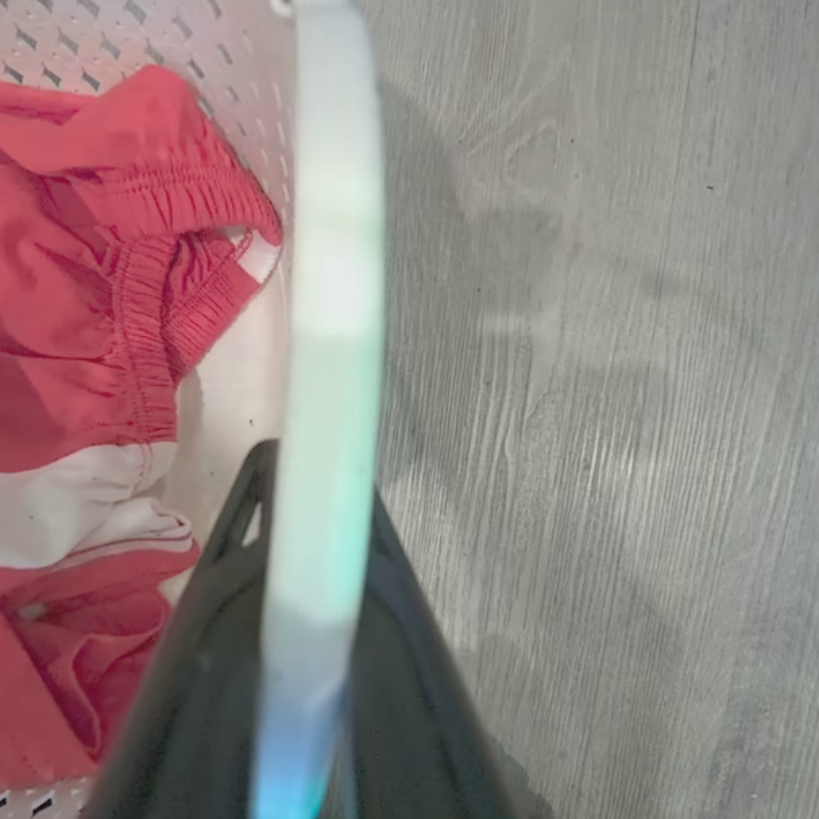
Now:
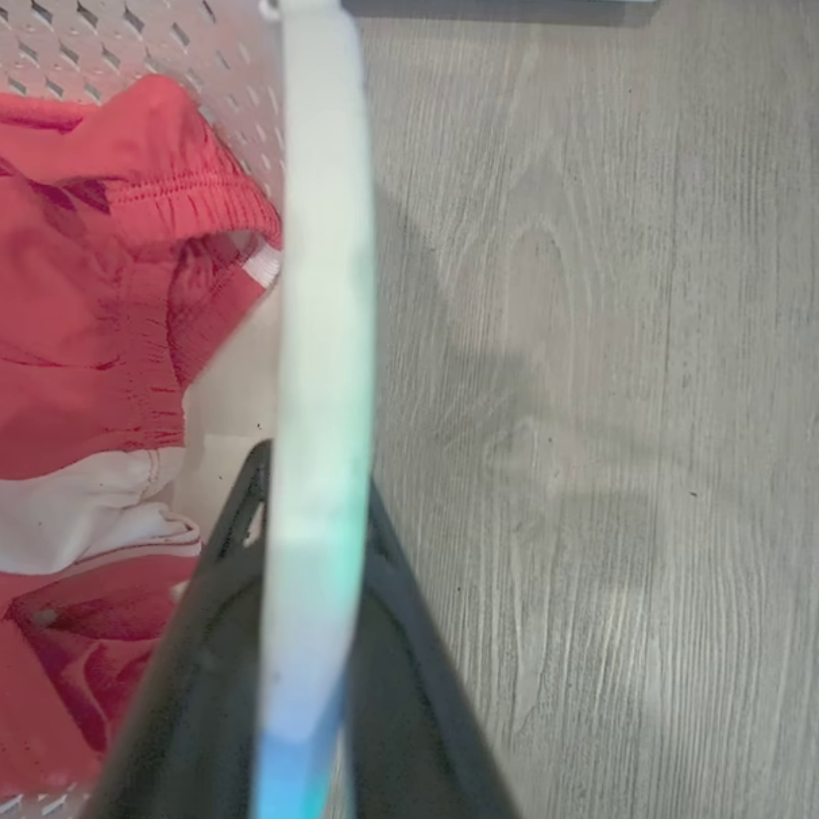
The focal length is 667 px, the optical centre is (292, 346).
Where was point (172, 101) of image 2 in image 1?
moved
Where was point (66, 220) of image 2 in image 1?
moved
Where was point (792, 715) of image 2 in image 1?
[785, 383]
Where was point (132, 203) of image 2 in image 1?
moved
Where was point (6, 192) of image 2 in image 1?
moved
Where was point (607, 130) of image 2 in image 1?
out of view
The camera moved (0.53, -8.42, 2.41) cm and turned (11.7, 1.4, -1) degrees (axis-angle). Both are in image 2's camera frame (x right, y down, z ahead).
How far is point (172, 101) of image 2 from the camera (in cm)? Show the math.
In image 1: it moved, so can't triangulate
Estimated depth ≈ 16.3 cm
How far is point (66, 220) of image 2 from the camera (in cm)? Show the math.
In image 1: it moved, so can't triangulate
Estimated depth ≈ 18.2 cm
